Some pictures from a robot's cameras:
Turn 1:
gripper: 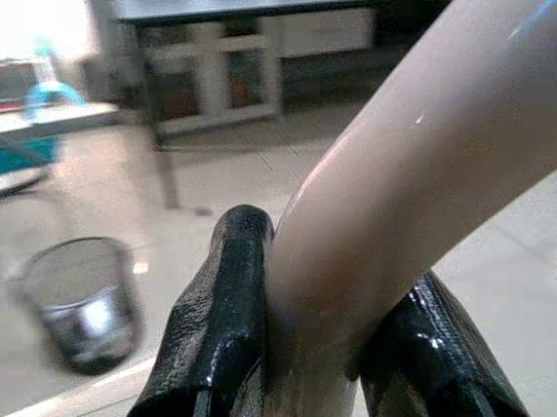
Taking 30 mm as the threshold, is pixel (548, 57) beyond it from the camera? yes
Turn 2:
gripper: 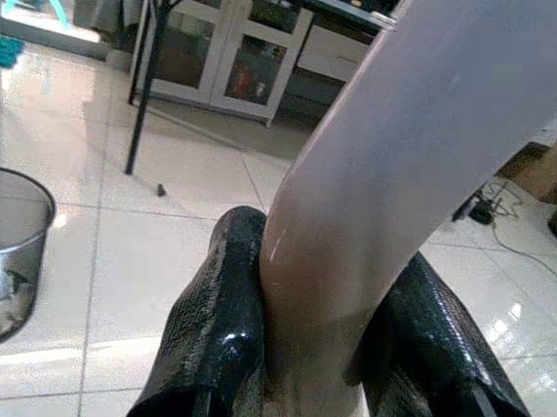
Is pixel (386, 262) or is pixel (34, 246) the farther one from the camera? pixel (34, 246)
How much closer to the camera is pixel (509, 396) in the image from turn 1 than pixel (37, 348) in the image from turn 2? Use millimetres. 662 mm
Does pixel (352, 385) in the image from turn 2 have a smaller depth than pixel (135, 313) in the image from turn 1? yes
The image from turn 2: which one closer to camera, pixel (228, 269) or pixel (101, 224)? pixel (228, 269)
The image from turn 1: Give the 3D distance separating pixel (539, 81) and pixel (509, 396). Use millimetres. 52 mm
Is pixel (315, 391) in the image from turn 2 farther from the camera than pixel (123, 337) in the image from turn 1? no
